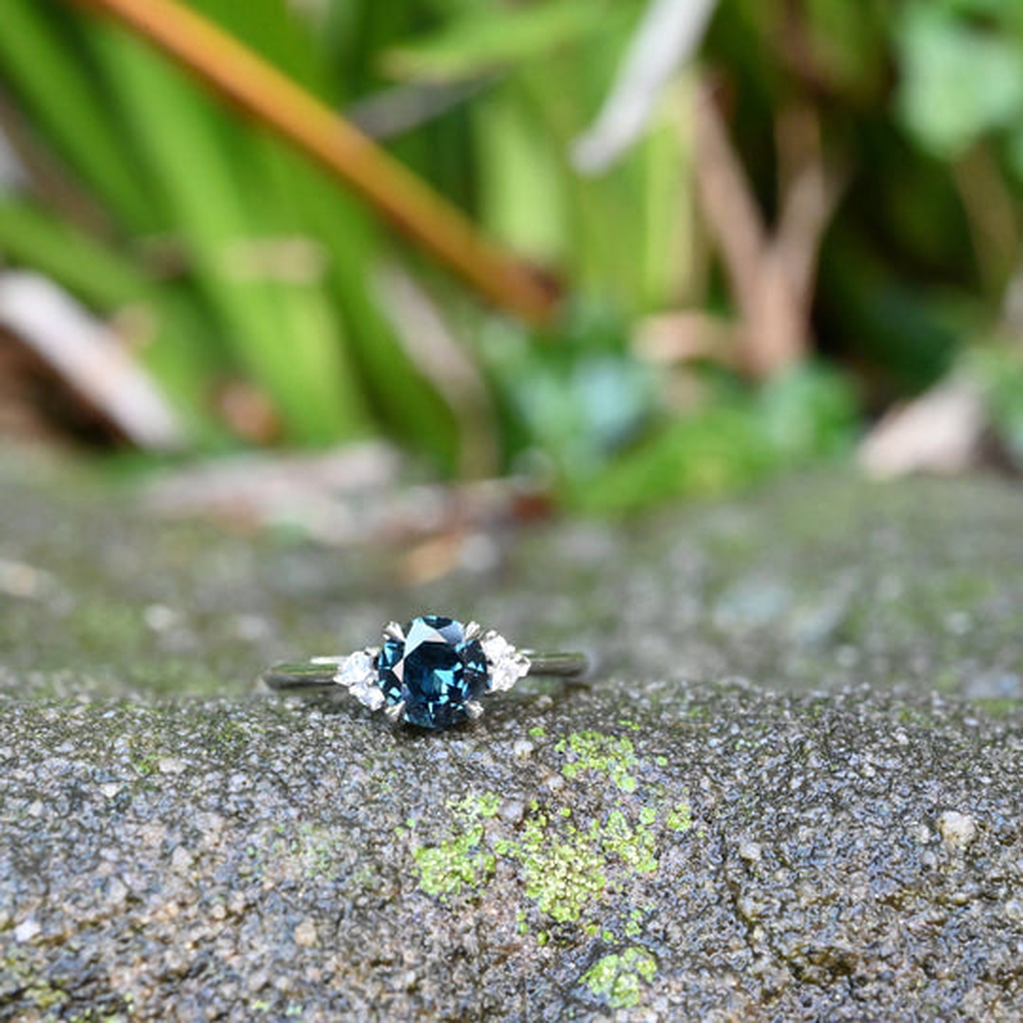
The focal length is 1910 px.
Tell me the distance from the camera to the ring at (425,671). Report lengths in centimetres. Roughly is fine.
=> 12 cm
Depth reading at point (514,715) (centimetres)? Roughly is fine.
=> 12 cm
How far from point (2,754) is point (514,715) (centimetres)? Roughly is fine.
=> 3 cm
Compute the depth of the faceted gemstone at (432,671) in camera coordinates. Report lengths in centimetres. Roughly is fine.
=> 12 cm
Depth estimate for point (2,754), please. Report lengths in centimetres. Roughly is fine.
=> 11 cm
